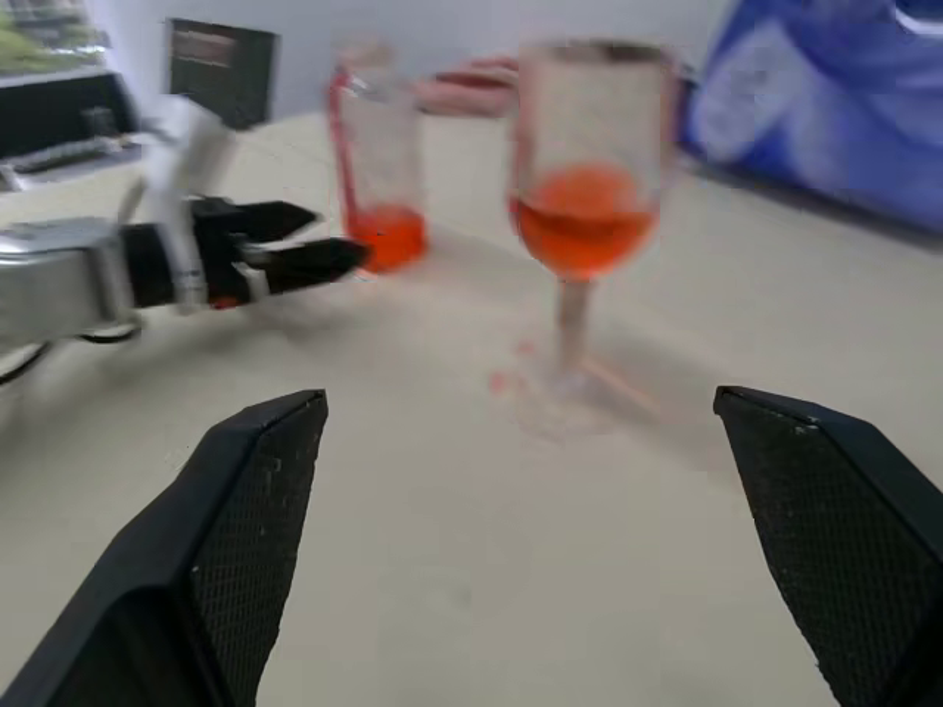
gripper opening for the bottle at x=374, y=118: 6 cm.
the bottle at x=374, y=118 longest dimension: 15 cm.
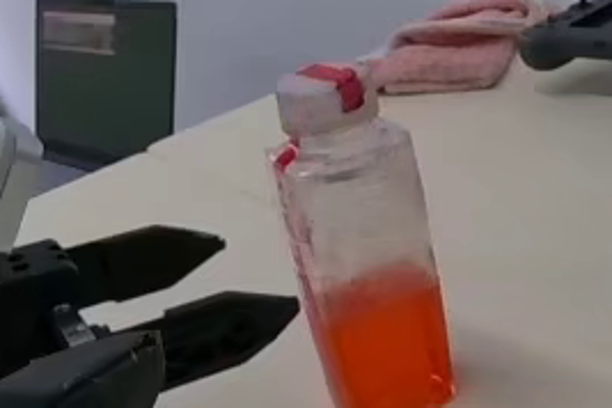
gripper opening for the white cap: 4 cm.
